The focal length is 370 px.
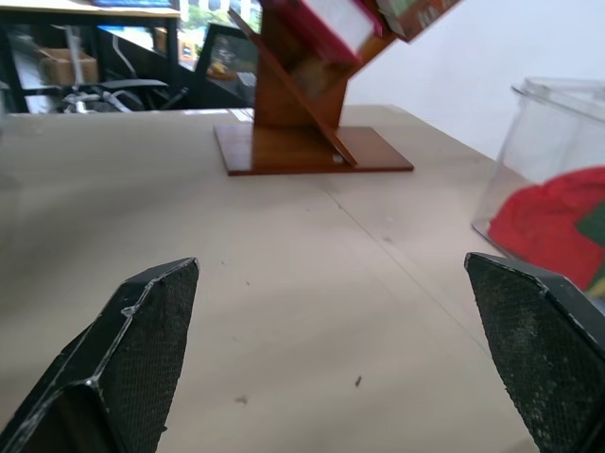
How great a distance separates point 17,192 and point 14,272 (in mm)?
146

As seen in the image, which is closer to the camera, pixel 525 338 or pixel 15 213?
pixel 525 338

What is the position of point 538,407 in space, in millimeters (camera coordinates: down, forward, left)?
(35, 71, -46)

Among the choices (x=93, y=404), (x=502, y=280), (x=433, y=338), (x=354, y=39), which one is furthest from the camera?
(x=354, y=39)

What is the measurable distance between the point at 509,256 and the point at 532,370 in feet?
1.311

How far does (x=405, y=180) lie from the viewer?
0.550 meters

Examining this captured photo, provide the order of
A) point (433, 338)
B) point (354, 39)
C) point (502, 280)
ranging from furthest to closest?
1. point (354, 39)
2. point (433, 338)
3. point (502, 280)

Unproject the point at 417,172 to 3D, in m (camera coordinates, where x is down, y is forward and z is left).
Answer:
(-0.086, 0.578, -0.185)

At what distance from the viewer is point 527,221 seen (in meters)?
0.401

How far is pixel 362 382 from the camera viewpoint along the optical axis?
271 mm

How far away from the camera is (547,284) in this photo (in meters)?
0.071

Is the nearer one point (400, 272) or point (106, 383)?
point (106, 383)

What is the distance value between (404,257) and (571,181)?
0.174 m

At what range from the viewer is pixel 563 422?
0.064 metres

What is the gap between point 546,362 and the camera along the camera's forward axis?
6.8 cm

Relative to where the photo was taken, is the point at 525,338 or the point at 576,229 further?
the point at 576,229

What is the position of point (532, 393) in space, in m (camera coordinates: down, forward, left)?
(0.033, 0.072, -0.046)

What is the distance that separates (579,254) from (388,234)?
0.183 meters

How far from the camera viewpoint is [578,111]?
334 millimetres

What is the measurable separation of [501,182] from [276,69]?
311mm

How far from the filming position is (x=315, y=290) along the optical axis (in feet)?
1.124

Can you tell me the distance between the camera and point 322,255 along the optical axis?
15.15 inches

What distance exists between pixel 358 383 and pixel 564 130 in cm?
30.5
